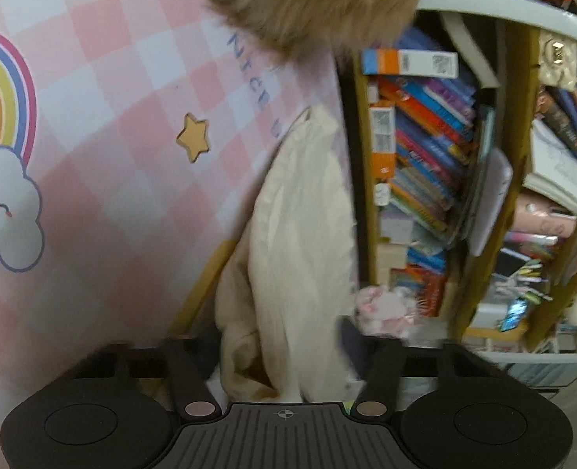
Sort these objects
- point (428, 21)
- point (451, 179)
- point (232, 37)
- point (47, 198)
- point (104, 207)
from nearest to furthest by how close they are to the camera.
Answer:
point (47, 198)
point (104, 207)
point (232, 37)
point (428, 21)
point (451, 179)

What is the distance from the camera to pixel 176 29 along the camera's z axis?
10.3 centimetres

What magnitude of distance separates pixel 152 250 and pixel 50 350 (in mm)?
59

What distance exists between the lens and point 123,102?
0.288 ft

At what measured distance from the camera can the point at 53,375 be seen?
6.4 centimetres

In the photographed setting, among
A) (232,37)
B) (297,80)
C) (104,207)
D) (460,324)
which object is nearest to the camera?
(104,207)

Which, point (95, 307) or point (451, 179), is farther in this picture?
point (451, 179)

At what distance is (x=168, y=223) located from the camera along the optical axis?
0.119m

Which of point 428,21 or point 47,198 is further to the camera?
point 428,21

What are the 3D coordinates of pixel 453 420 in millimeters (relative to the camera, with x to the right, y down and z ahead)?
(37, 41, 48)

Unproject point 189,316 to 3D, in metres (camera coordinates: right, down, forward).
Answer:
(-0.049, 0.040, 0.133)

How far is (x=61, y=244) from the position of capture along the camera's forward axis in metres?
0.071

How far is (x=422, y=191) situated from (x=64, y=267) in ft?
2.072

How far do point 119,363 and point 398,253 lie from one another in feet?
2.177

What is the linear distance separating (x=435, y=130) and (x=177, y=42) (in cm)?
49.7

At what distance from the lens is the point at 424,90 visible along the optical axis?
426 mm

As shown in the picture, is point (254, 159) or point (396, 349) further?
point (254, 159)

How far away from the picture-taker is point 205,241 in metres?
0.143

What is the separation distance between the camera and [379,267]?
2.268 ft

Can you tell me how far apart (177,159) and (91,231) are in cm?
5.2

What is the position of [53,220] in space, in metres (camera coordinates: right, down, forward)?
(-0.072, -0.006, 0.068)

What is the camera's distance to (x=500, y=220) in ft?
1.547

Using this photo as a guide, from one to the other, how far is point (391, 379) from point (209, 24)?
0.580 feet
